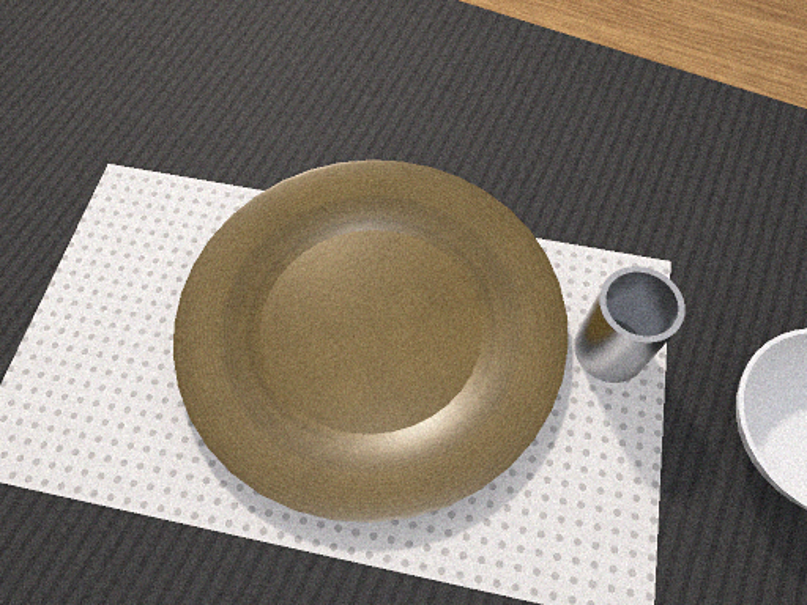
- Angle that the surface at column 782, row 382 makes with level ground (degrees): 38
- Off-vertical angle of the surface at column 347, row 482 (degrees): 83
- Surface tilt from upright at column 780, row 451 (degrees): 89
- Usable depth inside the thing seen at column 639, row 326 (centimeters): 6.7
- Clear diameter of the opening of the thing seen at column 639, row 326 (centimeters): 4.2
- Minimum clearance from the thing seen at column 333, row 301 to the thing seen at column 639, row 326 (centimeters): 0.7
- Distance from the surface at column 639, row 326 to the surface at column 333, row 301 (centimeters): 20.9
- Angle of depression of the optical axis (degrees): 64
